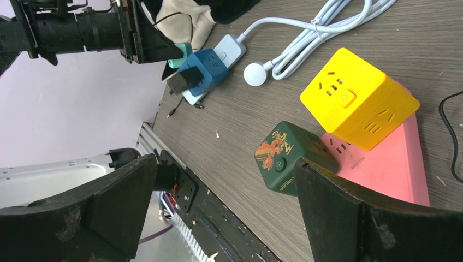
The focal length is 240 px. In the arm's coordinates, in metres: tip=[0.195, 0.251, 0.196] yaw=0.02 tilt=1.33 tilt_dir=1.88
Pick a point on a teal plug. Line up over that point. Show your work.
Teal plug: pixel (176, 63)
Spot straight below the gripper: (351, 182)
Error right in the picture ≈ -0.238 m
Error up in the picture ≈ 0.237 m
Picture right, in the arm's axes = (cos(yaw), sin(yaw)) = (cos(0.02), sin(0.02)) = (1.000, 0.020)
Picture up, in the arm's axes = (-sin(yaw), cos(yaw)) = (-0.020, 1.000)
Move = error right · picture right + error up · picture up = -0.238 · (1.000, 0.020) + 0.237 · (-0.020, 1.000) = (-0.243, 0.232) m
Target = tip + move = (0.195, 0.251) + (-0.243, 0.232) = (-0.048, 0.483) m
Length of the move = √((-0.243)² + 0.232²) = 0.336 m
Already lined up (within 0.02 m)? 0.336 ≥ 0.02, so no
